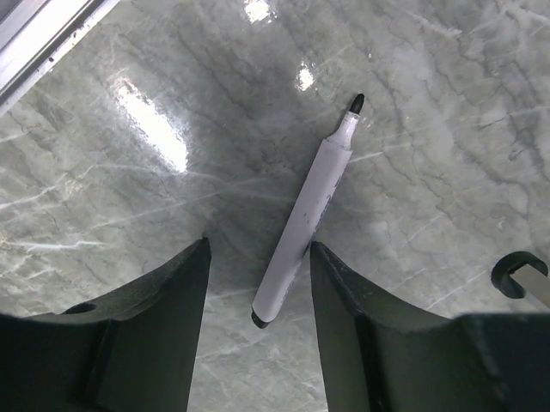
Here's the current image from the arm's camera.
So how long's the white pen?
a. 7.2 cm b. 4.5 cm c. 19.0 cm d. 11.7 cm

d.

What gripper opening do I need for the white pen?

1.3 cm.

